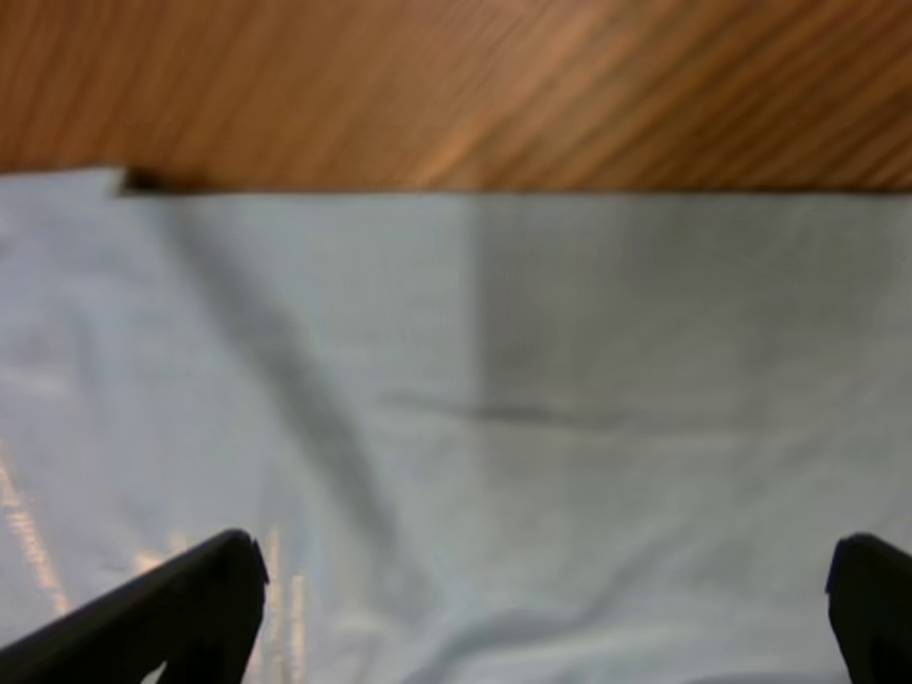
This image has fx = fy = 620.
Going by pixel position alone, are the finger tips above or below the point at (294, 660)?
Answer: Above.
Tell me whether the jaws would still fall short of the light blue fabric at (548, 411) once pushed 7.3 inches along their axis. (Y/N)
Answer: N.
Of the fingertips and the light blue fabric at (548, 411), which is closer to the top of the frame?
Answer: The light blue fabric at (548, 411).
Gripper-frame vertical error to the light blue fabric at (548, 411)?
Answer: Down 1.3 inches.
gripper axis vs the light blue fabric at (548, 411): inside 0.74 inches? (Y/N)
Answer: N.
